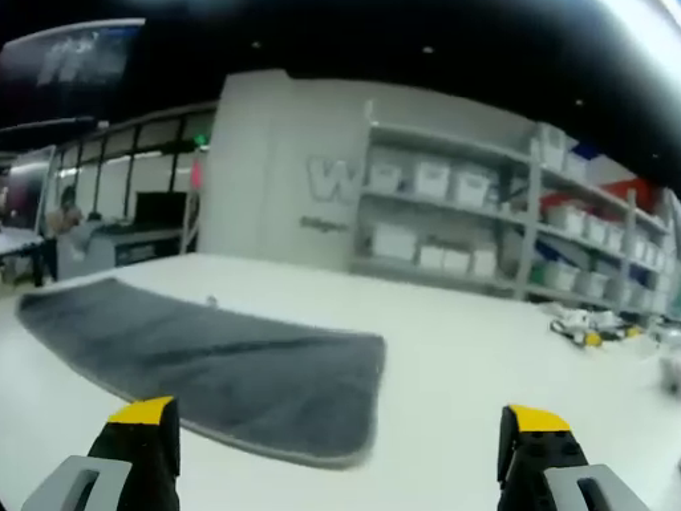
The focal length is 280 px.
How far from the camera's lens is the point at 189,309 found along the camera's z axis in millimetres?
508

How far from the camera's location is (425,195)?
209.1 centimetres

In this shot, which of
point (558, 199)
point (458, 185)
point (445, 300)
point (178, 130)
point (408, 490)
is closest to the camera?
point (408, 490)

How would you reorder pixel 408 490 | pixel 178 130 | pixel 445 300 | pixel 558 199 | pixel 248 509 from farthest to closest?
pixel 178 130 → pixel 558 199 → pixel 445 300 → pixel 408 490 → pixel 248 509

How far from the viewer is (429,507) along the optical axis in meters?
0.151

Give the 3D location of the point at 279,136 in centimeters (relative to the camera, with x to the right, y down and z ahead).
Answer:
(-64.2, -129.8, 280.2)

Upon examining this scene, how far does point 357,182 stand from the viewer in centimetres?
216.7

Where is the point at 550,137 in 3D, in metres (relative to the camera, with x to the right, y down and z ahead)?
(2.014, -1.183, 1.985)

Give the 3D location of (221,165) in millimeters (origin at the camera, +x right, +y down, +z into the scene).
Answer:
(-1282, -1004, 2766)

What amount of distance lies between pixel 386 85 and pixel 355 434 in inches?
127.34

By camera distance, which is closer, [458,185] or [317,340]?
[317,340]

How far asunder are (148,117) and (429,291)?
15.442 feet

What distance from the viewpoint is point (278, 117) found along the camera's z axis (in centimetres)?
277.8

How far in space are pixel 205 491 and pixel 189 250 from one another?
3042 millimetres

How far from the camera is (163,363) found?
0.983 ft

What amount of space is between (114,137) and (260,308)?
16.929 feet

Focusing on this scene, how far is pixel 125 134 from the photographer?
340.0 cm

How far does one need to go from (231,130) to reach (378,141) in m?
1.589

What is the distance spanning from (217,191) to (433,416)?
3.020m

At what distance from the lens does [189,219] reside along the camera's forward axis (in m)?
2.655

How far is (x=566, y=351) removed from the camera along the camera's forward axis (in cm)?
51.2

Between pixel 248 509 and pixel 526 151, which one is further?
pixel 526 151

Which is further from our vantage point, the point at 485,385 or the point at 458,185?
the point at 458,185
